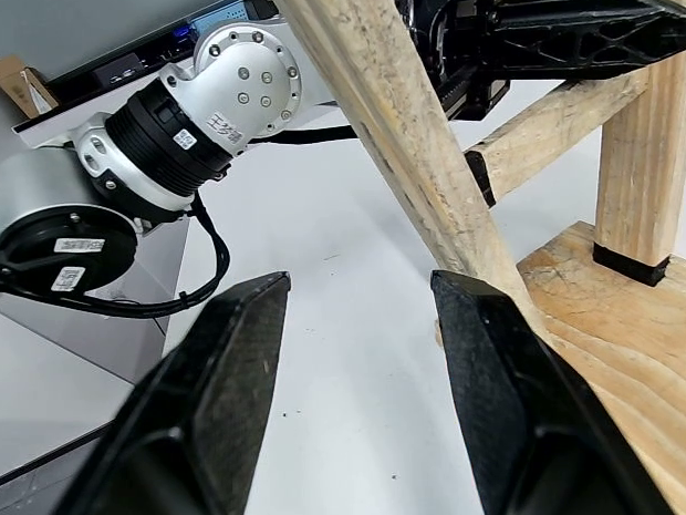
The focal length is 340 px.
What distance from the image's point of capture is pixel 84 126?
0.650 ft

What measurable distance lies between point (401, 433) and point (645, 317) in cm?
16.6

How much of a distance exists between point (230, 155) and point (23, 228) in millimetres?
112

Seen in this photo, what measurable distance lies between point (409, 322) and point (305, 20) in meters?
0.21

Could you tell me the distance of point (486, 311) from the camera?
0.07 m

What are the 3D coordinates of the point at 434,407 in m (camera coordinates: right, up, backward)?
(0.058, -0.094, -0.207)

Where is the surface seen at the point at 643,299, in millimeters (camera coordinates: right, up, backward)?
(191, -27, -207)

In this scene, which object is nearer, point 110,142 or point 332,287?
point 110,142

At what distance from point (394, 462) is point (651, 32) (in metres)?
0.22

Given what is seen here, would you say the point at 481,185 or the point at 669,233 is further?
the point at 669,233

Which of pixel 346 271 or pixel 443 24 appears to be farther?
pixel 346 271

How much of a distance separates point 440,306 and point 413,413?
0.14 meters

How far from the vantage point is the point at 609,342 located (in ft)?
0.64

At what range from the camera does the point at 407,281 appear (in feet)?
0.99

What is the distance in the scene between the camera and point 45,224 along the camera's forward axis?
0.587 ft

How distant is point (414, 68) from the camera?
0.10m

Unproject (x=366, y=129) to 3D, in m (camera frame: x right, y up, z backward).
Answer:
(0.008, 0.044, -0.118)

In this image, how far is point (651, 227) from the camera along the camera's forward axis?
192 mm

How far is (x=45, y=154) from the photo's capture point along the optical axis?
7.58 inches

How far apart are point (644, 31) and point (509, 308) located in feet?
0.35

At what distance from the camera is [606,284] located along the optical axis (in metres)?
0.23

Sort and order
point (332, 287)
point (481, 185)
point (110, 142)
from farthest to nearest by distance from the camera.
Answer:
point (332, 287), point (110, 142), point (481, 185)

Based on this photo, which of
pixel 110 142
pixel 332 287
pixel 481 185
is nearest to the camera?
pixel 481 185
